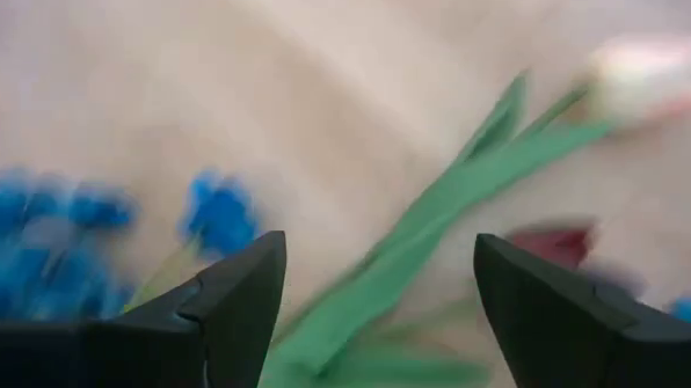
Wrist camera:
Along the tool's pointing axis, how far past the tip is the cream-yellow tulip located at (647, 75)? approximately 5.7 centimetres
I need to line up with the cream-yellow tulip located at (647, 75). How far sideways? 10.8 centimetres right
